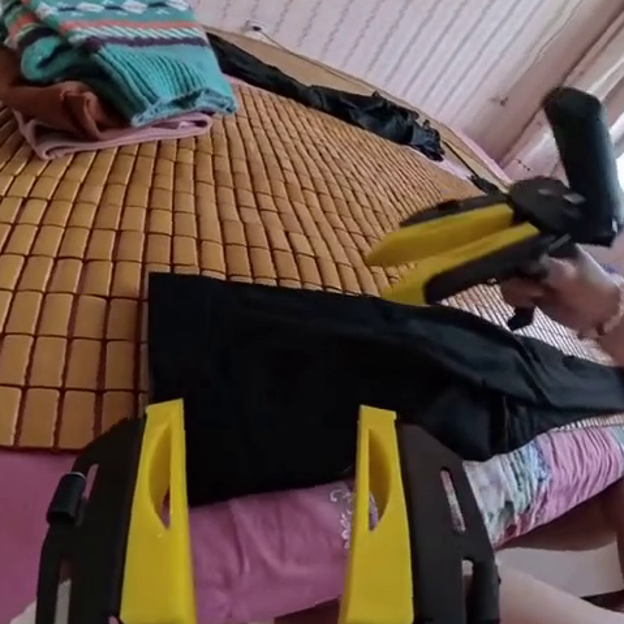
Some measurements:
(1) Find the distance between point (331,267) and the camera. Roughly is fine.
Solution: 41 centimeters.
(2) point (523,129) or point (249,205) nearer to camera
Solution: Point (249,205).
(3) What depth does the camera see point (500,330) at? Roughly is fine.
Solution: 47 centimeters.
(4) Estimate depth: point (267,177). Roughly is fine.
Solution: 51 centimeters.
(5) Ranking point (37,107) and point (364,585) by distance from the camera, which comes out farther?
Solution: Point (37,107).
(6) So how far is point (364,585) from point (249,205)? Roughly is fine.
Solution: 43 centimeters.
